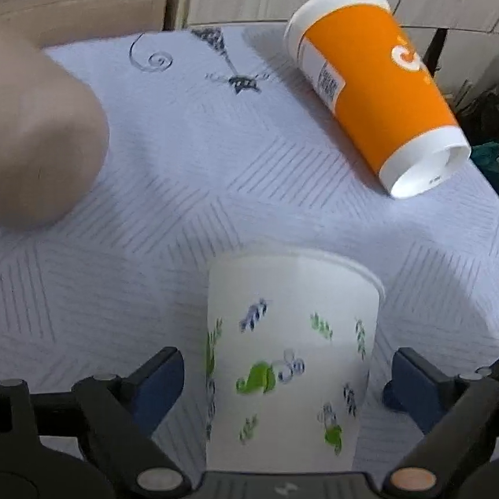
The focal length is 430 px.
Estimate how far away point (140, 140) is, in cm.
24.0
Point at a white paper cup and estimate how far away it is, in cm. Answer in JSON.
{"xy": [292, 318], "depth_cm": 13.7}
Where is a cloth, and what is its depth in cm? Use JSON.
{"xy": [225, 154], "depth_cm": 25.2}
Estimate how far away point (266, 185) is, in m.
0.249
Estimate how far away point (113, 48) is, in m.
0.276
